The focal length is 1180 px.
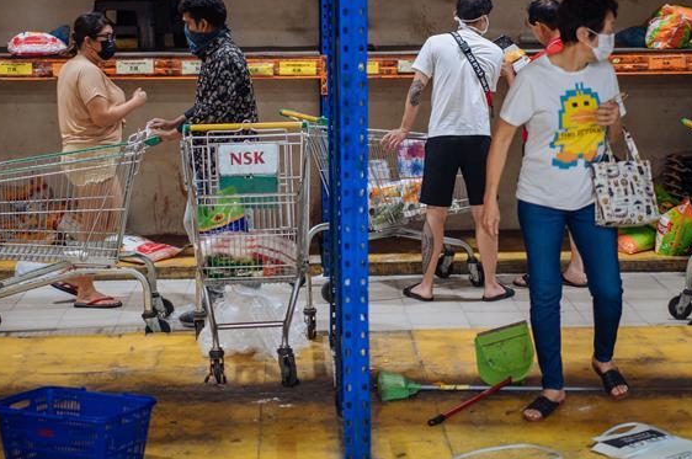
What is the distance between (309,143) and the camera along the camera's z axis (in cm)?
569

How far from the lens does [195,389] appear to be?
214 inches

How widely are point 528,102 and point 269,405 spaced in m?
1.74

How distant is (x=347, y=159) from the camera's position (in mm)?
4306

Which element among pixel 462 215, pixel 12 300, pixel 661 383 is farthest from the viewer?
pixel 462 215

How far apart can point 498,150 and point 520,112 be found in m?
0.19

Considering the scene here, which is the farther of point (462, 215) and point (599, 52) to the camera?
point (462, 215)

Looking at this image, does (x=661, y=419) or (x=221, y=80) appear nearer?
(x=661, y=419)

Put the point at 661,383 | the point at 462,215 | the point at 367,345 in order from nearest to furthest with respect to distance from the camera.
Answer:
the point at 367,345 < the point at 661,383 < the point at 462,215

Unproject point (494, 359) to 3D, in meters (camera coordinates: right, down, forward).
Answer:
(0.67, 0.59, 5.34)

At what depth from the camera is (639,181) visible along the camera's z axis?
16.0 ft

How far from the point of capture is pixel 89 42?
693 cm

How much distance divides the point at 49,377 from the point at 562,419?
236 centimetres

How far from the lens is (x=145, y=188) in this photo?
8.95 m

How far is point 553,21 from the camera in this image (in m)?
6.79

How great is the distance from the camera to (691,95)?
9.00 m

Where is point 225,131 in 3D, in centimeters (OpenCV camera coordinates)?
(-59, -48, 578)

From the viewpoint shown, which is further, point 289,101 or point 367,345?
point 289,101

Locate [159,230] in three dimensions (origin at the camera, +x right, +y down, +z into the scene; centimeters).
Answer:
(-142, 1, 902)

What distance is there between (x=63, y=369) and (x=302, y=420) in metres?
1.32

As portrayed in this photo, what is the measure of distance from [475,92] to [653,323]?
169 cm

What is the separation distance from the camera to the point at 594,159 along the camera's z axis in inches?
194

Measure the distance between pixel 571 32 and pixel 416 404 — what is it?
1.74m
